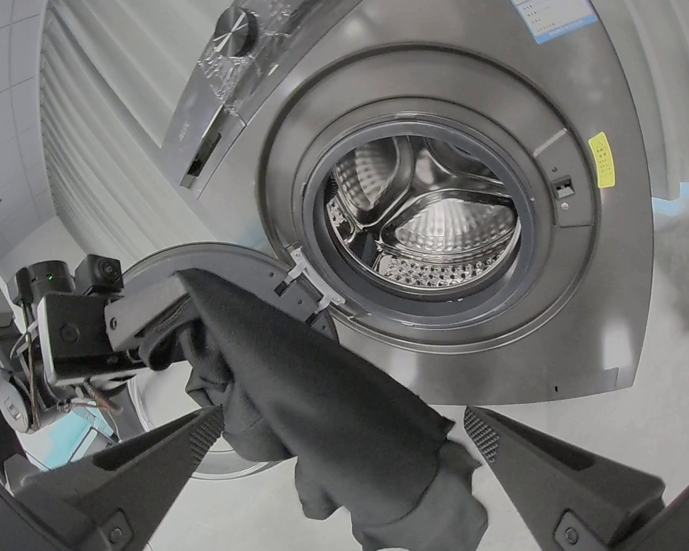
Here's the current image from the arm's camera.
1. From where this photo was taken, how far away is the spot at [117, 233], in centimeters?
186.6 cm.
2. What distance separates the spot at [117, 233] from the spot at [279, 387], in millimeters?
2729 mm.
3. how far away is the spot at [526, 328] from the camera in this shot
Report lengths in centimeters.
34.4 cm.
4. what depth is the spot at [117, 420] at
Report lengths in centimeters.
31.0 cm.
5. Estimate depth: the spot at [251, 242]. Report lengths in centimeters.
46.5 cm.
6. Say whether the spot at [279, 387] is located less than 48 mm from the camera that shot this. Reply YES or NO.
NO.
